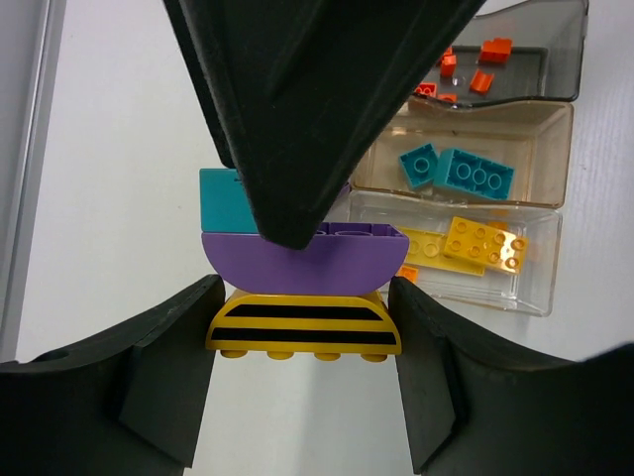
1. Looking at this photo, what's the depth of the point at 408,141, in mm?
about 367 millimetres
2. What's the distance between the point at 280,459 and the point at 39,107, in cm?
about 48.7 centimetres
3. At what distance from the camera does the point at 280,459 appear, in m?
about 0.380 metres
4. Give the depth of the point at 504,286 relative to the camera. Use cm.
about 34.7 centimetres
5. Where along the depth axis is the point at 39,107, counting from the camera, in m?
about 0.459 metres
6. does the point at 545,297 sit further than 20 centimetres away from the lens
yep
